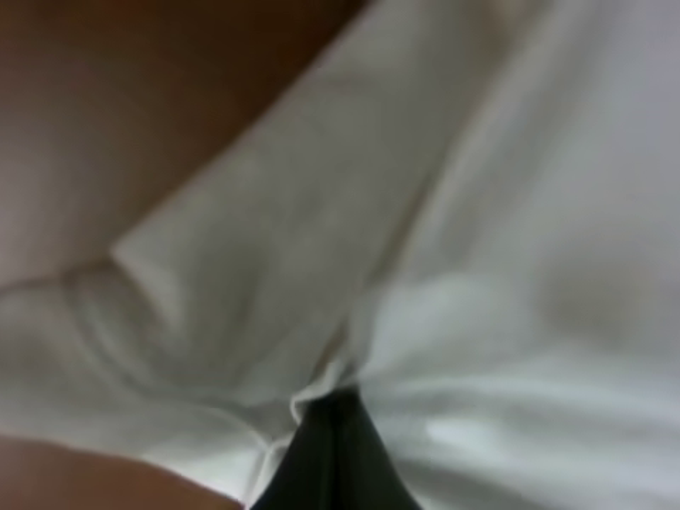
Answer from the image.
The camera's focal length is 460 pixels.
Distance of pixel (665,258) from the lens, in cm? 8.9 cm
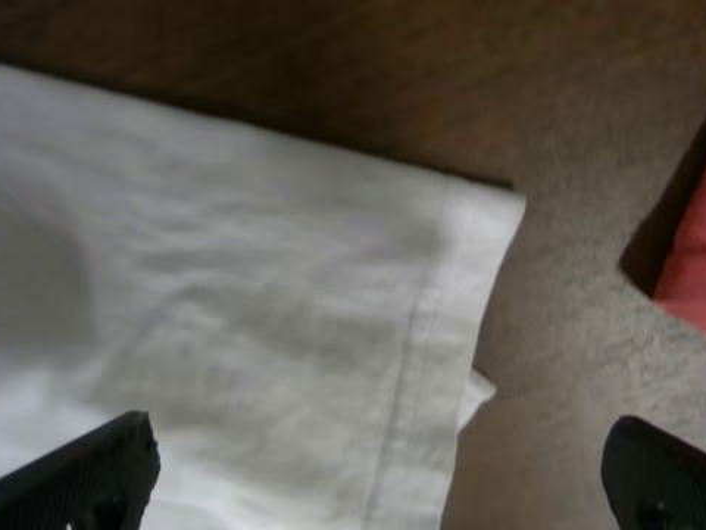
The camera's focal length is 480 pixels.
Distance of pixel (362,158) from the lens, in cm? 11.9 cm
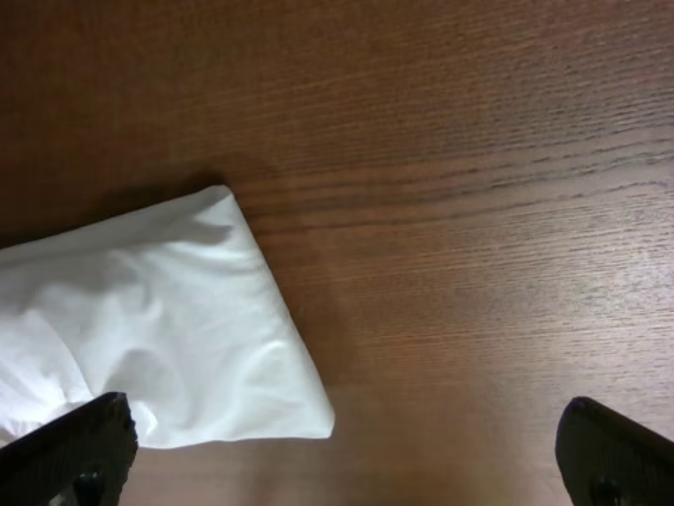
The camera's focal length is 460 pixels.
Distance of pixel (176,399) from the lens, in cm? 23.6 cm
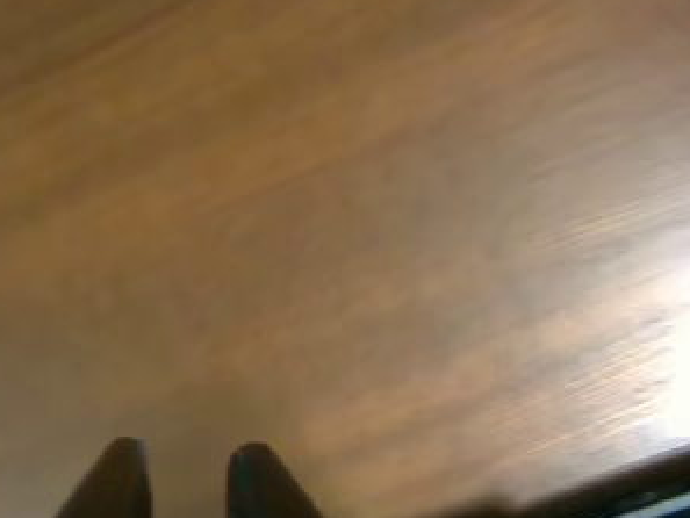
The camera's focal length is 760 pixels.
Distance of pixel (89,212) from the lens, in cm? 40.7 cm
